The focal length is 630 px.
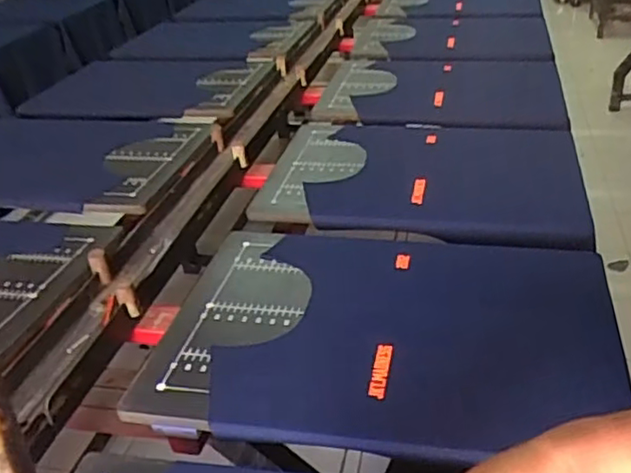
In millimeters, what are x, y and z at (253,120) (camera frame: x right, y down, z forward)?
(-154, -291, 1596)

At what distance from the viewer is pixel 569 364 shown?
75.0cm

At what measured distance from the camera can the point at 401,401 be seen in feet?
2.431

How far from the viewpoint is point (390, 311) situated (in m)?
0.895

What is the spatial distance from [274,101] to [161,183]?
1.560 ft

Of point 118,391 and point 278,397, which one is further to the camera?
point 118,391

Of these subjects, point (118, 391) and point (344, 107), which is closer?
point (118, 391)

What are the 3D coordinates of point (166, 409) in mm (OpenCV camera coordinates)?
(-179, 209, 769)

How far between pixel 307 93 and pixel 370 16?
75.6 cm

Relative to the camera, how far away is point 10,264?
109.6cm

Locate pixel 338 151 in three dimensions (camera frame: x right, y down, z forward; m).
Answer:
(0.053, -0.188, 1.389)

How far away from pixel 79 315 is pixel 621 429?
0.802m

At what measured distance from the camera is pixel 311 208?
1166mm

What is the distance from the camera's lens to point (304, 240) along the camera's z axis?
1089mm

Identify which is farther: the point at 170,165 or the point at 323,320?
the point at 170,165

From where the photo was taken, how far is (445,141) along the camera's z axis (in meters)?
1.351

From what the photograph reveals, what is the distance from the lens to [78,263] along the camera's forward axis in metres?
1.068

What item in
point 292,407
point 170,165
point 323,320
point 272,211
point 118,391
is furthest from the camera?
point 170,165

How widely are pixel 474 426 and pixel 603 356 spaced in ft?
0.618

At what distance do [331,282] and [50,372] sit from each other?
0.407m

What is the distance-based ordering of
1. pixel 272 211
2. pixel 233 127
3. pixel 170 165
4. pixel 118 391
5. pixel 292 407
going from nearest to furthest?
pixel 292 407, pixel 118 391, pixel 272 211, pixel 170 165, pixel 233 127

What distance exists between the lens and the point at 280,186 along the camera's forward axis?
4.143ft

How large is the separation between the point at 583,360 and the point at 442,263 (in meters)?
0.282
